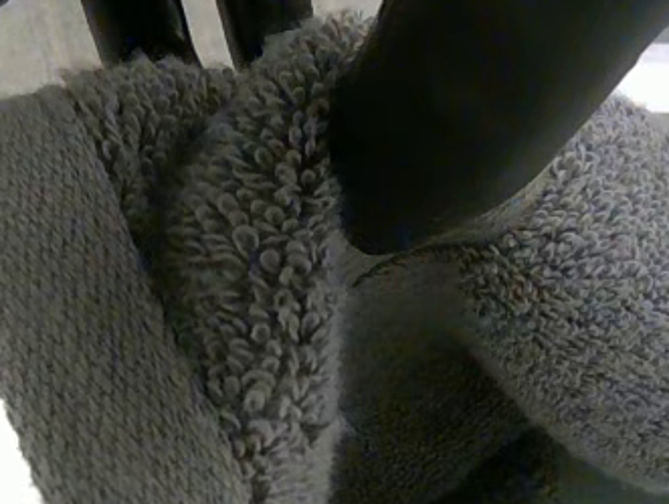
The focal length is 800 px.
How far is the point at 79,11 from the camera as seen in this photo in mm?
677

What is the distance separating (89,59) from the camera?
69.6cm

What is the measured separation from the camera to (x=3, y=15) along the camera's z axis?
63.9cm

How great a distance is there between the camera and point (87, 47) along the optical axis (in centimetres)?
69.0

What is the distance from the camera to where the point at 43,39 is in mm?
665
